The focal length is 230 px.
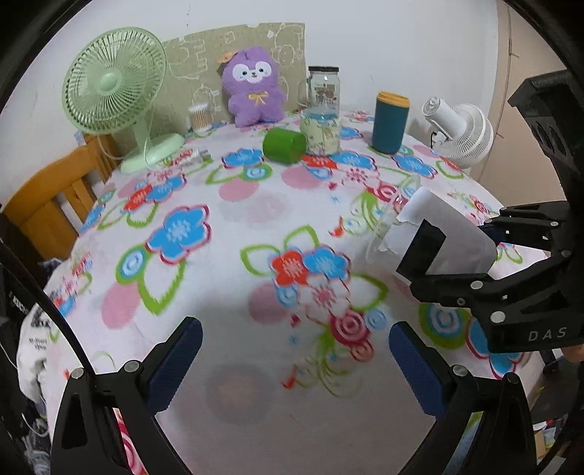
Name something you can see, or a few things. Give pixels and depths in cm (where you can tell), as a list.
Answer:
- glass jar (324, 86)
- patterned cup (321, 132): 29.3 cm
- green fan (117, 95)
- wooden chair (51, 197)
- white fan (460, 132): 52.7 cm
- teal tumbler (390, 122): 29.8 cm

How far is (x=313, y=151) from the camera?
322 mm

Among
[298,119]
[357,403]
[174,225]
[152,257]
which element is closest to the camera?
[357,403]

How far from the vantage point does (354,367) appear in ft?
0.446

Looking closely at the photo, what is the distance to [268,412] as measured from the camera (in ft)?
0.388

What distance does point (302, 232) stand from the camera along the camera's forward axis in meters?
0.221

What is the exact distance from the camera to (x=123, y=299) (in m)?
0.174

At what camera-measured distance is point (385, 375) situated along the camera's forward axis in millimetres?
129

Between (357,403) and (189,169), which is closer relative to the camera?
(357,403)

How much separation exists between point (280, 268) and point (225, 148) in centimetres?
30.6

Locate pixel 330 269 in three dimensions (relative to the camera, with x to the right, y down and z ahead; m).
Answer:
(0.031, 0.012, 0.190)

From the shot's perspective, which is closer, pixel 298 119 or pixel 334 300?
pixel 334 300

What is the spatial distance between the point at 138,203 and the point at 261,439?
34.5 cm

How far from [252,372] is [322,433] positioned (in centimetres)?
6.3

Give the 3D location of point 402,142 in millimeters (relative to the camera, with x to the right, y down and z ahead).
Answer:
(227, -234, 387)

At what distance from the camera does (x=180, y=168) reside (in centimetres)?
33.8

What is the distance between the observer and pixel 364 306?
16.6cm

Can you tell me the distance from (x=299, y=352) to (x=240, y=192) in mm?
205
